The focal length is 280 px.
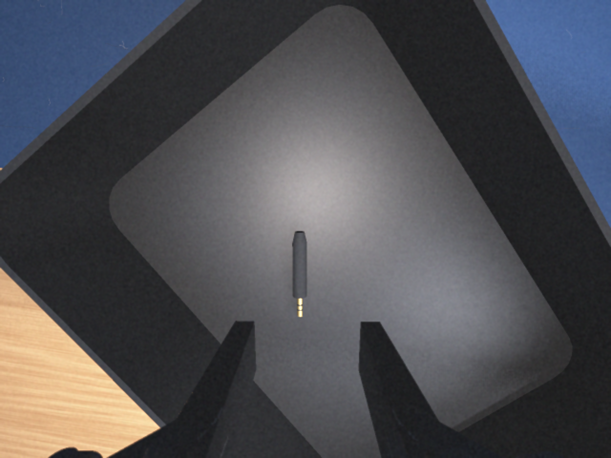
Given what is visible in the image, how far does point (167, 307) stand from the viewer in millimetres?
169

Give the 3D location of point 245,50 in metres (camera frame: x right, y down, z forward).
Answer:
(-0.029, -0.087, 0.136)

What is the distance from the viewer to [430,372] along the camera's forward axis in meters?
0.193

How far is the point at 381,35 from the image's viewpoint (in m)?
0.152

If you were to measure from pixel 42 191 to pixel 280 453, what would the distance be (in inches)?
7.55

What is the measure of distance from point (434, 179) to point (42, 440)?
0.336 m

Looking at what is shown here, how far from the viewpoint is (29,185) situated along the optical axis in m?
0.115

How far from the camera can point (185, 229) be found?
0.174m

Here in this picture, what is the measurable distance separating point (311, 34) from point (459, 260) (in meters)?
0.159

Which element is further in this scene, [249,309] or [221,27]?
[249,309]

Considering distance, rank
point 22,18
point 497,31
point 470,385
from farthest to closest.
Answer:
point 470,385 → point 22,18 → point 497,31

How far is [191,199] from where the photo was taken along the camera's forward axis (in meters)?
0.171

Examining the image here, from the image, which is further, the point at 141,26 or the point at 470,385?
the point at 470,385

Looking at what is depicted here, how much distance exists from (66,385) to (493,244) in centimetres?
30.8

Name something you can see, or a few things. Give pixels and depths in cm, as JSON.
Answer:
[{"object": "bin", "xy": [379, 203], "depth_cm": 17.0}, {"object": "plug", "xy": [300, 269], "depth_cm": 17.0}]

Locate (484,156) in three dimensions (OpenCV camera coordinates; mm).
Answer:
(90, -36, 140)

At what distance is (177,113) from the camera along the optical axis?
0.145 metres

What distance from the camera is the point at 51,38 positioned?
0.516 feet
